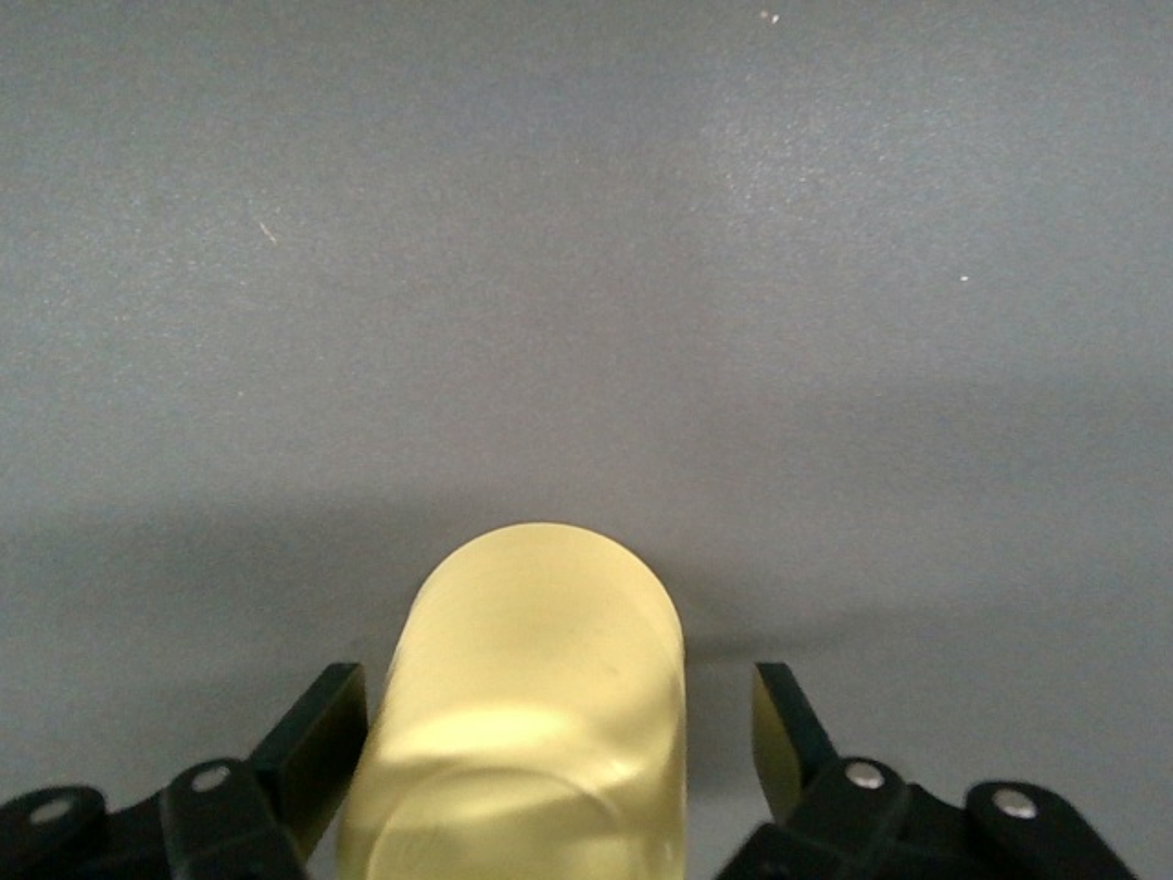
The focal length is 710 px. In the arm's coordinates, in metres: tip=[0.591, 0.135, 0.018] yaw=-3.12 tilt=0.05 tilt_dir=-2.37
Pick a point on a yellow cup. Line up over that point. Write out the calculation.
Yellow cup: at (543, 660)
Spot straight below the gripper: (544, 700)
Offset right in the image ≈ 0.001 m
Offset up in the image ≈ 0.025 m
Image right, in the arm's axes = (cos(yaw), sin(yaw)) = (cos(-3.12), sin(-3.12)) = (-1.000, -0.022)
Image up, in the arm's axes = (-sin(yaw), cos(yaw)) = (0.022, -1.000)
Move = offset right × image right + offset up × image up = 0.001 × (-1.000, -0.022) + 0.025 × (0.022, -1.000) = (0.000, -0.025) m
New position = tip + move = (0.591, 0.135) + (0.000, -0.025) = (0.591, 0.110) m
Length of the move = √(0.000² + (-0.025)²) = 0.025 m
Lined up before moving (within 0.02 m)? 0.025 ≥ 0.02, so no
